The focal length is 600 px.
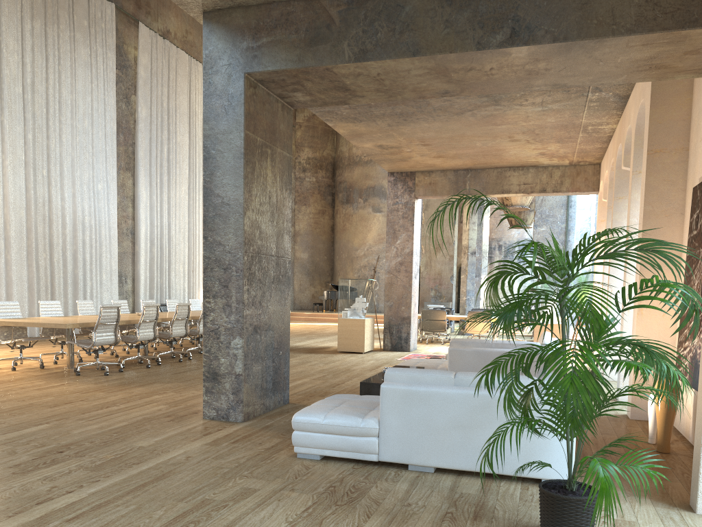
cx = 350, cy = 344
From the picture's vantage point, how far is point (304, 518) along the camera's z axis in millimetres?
3413

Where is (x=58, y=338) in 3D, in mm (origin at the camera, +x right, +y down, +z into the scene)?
(-7074, -155, 14576)

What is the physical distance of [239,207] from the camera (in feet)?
18.6

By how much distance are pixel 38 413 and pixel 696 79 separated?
7.29 metres

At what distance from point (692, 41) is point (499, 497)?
12.5 ft

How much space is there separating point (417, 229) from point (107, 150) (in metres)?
8.70

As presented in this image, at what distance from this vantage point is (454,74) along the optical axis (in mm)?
5451

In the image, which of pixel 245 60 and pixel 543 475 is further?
pixel 245 60

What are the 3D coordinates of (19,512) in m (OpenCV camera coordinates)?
(-1.88, 0.95, 3.42)

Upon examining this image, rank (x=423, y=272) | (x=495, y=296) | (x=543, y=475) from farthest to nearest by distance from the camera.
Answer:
(x=423, y=272) → (x=543, y=475) → (x=495, y=296)

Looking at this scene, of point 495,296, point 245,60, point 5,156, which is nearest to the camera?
point 495,296

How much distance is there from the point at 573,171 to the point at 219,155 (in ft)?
27.9

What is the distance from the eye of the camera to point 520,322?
308 centimetres

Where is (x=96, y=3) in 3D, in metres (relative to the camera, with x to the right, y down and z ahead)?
(-6.45, -8.66, 15.27)

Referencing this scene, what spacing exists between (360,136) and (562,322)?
25.2 feet

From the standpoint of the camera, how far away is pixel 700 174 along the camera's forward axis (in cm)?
551

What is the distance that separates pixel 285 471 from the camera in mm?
4280

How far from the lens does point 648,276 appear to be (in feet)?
20.4

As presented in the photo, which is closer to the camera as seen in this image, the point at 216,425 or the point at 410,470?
the point at 410,470

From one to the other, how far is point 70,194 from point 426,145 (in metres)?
9.22

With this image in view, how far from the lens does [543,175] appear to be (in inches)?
473

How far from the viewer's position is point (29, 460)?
4.43 m

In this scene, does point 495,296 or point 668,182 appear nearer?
point 495,296
